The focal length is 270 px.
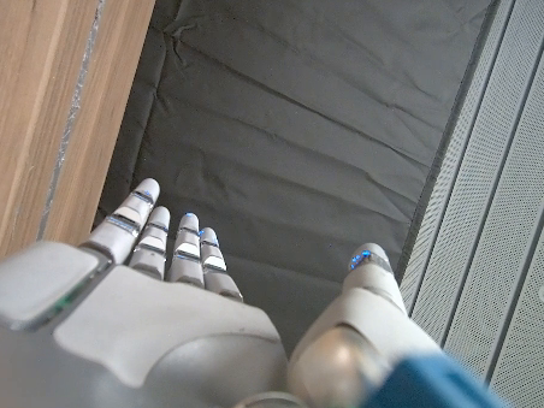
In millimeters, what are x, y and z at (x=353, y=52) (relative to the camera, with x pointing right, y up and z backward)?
(194, 346, -726)

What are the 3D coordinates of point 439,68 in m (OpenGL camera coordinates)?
(0.443, 0.336, -0.823)

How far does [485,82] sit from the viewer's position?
1.660m

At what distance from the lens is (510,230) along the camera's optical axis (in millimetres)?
1324

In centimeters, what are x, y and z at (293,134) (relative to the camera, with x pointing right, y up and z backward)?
(4.6, 15.6, -68.3)

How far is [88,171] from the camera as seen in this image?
1.344 ft

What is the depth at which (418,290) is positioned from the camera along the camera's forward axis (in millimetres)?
1580

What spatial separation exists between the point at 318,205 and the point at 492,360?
109.0 cm

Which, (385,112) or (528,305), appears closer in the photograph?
(385,112)

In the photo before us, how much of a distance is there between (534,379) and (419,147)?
956mm

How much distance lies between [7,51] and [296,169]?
57.4cm

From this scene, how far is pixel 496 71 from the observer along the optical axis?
1629 millimetres

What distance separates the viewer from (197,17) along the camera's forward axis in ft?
1.932

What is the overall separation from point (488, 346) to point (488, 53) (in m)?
1.406

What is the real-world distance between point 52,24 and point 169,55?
384 millimetres

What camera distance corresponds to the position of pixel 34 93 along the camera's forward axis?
0.216m

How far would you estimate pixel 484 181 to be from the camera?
4.893 ft

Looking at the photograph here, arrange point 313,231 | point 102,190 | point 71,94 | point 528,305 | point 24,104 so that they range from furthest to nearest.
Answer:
point 528,305
point 313,231
point 102,190
point 71,94
point 24,104

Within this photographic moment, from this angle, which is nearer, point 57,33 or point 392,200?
point 57,33

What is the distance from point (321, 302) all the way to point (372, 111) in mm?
483

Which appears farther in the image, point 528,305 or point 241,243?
point 528,305

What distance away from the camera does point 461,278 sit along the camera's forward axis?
1422 millimetres

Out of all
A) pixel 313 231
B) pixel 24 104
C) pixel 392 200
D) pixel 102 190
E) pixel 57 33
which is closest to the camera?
pixel 24 104
